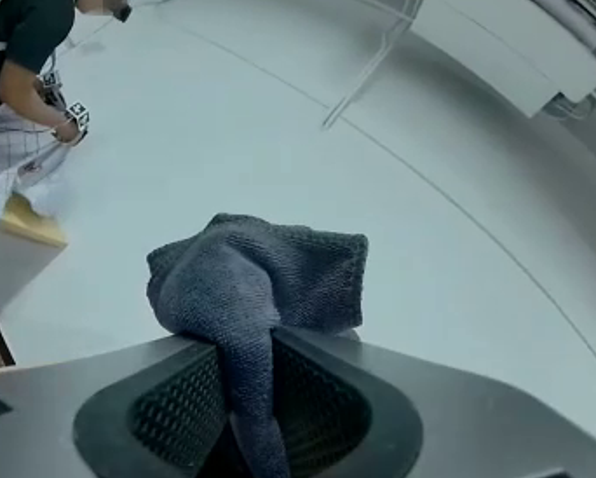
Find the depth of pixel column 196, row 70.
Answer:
About 130 centimeters from the camera.
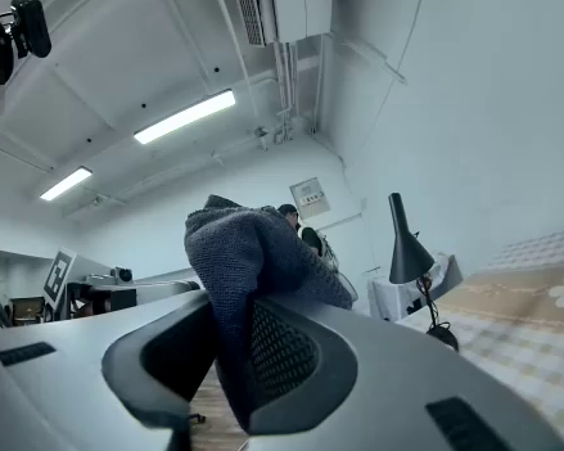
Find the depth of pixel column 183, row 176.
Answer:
About 312 centimeters from the camera.
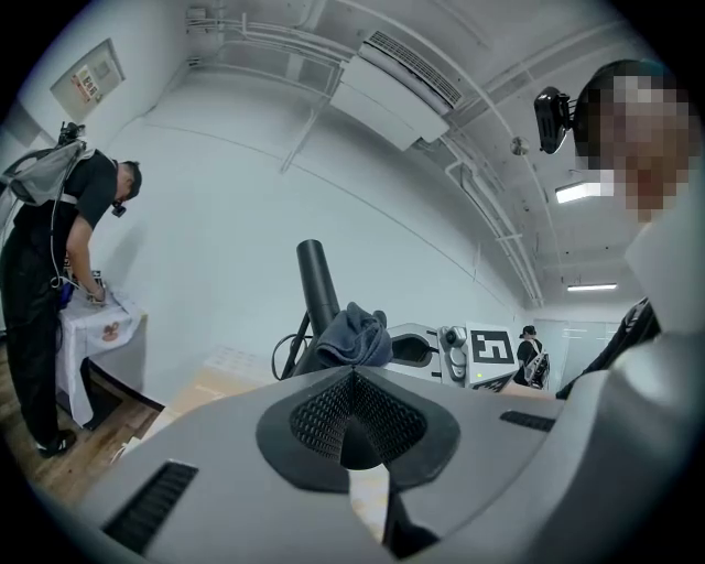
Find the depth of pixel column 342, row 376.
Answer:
About 10 centimeters from the camera.
